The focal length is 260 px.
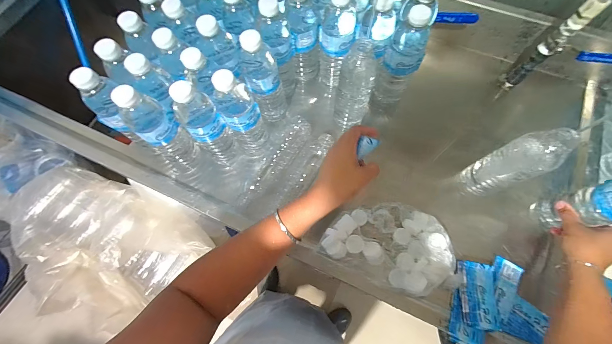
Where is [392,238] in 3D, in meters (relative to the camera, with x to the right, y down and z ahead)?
(0.160, 0.122, 0.481)

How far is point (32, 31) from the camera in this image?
0.812 metres

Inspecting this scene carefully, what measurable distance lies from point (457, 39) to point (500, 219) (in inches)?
17.22

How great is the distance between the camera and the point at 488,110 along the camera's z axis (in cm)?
71.0

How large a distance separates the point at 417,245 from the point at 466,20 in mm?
406

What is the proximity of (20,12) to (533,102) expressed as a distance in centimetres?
145.4

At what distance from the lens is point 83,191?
841mm

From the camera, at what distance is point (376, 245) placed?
459 mm

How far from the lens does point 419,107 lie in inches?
31.77

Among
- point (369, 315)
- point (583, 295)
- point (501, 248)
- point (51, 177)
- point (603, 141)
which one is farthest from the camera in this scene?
point (369, 315)

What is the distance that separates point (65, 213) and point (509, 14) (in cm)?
132.1

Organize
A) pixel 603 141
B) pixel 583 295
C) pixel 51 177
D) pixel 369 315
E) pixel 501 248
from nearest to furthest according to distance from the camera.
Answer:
pixel 583 295, pixel 501 248, pixel 603 141, pixel 51 177, pixel 369 315

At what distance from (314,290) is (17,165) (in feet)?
3.988

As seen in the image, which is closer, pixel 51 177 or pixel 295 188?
pixel 295 188

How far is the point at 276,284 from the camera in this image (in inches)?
49.88

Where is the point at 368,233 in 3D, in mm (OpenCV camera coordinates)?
(117, 115, 488)

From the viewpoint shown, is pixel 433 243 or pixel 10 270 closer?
pixel 433 243

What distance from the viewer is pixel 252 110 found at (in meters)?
0.439

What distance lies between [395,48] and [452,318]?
0.467 metres

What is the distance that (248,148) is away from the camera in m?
0.543

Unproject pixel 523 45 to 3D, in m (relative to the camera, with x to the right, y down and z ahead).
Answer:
(0.474, -0.276, 0.566)

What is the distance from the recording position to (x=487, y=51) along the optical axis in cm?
60.1

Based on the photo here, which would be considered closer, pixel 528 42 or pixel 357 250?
pixel 357 250
